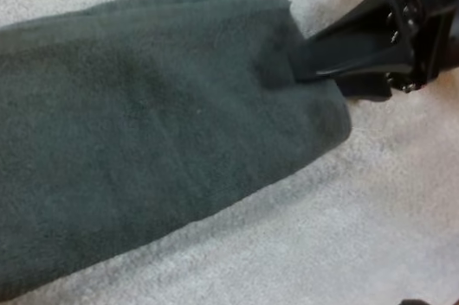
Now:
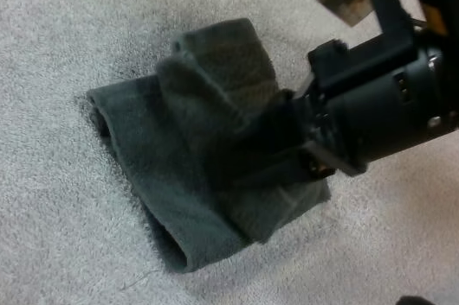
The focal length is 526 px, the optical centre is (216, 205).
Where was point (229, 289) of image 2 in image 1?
[239, 228]
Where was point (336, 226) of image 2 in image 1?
[350, 168]
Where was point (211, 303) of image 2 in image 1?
[221, 242]
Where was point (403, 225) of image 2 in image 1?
[419, 169]
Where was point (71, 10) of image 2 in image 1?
out of view
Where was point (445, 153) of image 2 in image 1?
out of view
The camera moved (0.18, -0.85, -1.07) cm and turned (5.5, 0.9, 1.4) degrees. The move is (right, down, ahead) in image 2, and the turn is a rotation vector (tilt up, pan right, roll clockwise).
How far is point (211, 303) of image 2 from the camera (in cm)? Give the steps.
Same point in image 1: (221, 242)
Lens distortion: small
With the camera's turn undone = (221, 242) rotated by (-5.5, -0.9, -1.4) degrees = (214, 293)
Shift in y = 293 - 303 = -10 px
Pixels from centre = 293 - 205 = 88 px
Depth = (focal length · move down - pixels from centre · move ahead) / shift = (526 · (-0.85) - 88 · (-1.07)) / (-10) = (-447.1 - (-94.16)) / (-10) = -352.94 / (-10) = 35.3 cm
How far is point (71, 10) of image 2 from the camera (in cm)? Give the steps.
Same point in image 1: out of view, so can't triangulate
Depth by eye ≈ 36.1 cm
